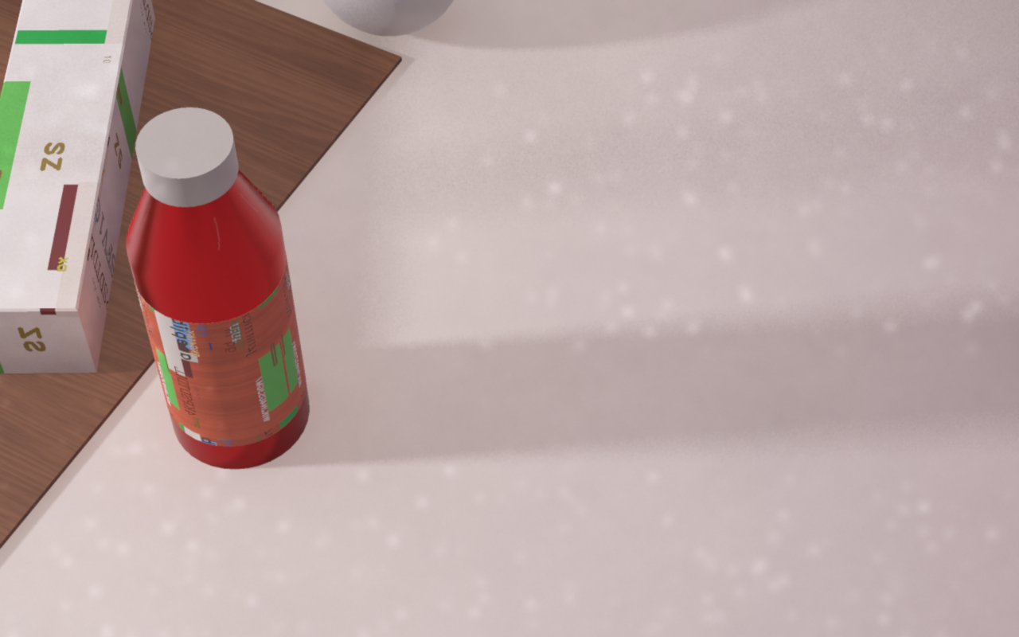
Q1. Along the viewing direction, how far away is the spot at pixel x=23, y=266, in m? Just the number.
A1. 0.671

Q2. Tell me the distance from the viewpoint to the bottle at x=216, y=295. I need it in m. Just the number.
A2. 0.587

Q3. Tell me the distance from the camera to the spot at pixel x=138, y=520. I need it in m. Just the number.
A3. 0.653

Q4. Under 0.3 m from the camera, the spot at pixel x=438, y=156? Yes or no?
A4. no

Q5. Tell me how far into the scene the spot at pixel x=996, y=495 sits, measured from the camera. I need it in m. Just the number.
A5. 0.657

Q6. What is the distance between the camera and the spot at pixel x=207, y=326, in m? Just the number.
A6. 0.599

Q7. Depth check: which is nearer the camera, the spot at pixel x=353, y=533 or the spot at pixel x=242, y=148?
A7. spot at pixel x=353, y=533

